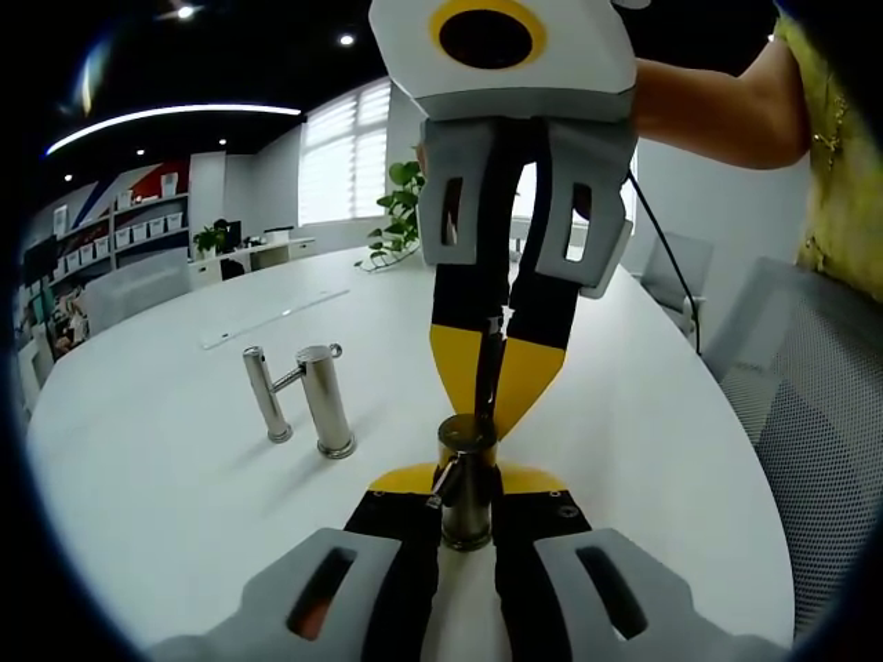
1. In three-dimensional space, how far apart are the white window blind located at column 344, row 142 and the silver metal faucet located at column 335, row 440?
387.1 cm
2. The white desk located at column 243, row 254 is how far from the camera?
233.5 cm
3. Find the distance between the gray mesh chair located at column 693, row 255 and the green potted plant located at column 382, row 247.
170.6 cm
